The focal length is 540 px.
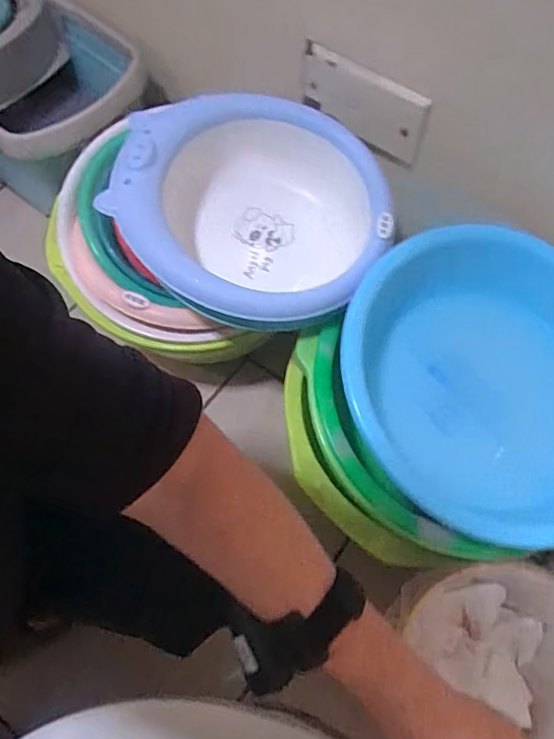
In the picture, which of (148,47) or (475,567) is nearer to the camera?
(475,567)

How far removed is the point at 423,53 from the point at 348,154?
6.98 inches

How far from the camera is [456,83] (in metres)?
0.545

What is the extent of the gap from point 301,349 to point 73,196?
36.3cm

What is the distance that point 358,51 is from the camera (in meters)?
0.593

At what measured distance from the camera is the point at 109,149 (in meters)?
0.661

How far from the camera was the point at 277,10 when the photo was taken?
62.4 cm

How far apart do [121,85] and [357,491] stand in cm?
77.8

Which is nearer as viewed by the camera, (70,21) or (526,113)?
(526,113)

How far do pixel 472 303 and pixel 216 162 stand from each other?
0.365 meters

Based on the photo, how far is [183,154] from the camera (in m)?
0.683

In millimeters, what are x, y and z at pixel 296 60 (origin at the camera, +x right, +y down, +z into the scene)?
(24, -379, 663)

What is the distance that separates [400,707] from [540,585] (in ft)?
1.008

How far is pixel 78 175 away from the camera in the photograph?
2.342ft

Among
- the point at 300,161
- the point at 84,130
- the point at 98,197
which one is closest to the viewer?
the point at 98,197

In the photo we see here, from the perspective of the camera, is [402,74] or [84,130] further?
[84,130]

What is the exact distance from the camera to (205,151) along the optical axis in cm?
68.9

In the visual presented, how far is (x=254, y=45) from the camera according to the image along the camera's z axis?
2.385 ft

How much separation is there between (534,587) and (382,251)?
0.386 m

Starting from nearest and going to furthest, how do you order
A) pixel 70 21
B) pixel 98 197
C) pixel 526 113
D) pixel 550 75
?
pixel 550 75, pixel 526 113, pixel 98 197, pixel 70 21

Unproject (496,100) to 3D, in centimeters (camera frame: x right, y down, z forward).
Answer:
(21.9, -26.9, 53.9)

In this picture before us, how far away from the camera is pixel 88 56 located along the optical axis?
0.938 m

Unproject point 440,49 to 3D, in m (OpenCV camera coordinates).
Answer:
(0.142, -0.279, 0.470)
